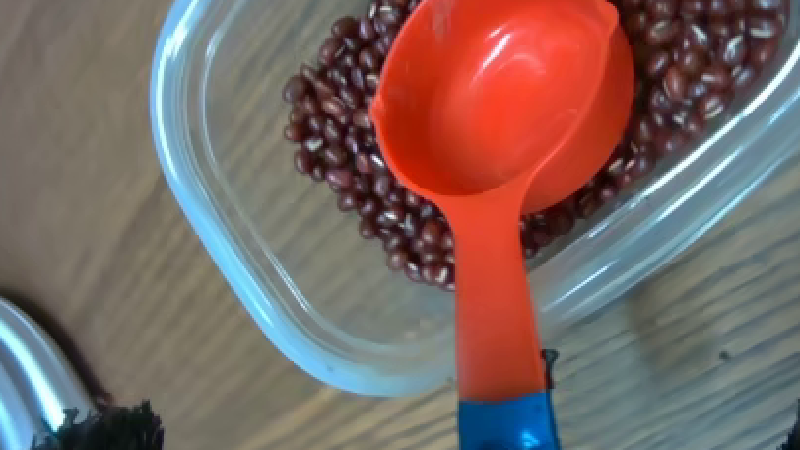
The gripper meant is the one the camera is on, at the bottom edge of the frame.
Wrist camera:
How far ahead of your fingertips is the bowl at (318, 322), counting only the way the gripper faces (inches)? 2.5in
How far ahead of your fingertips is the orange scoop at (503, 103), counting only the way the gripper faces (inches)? 3.6in
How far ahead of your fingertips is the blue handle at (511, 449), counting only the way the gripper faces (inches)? 0.7in
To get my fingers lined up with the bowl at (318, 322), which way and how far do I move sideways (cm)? 4.1cm left
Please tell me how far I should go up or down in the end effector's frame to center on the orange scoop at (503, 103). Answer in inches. 1.1in up
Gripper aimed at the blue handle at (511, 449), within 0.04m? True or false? True
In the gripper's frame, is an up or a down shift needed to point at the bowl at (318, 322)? Down
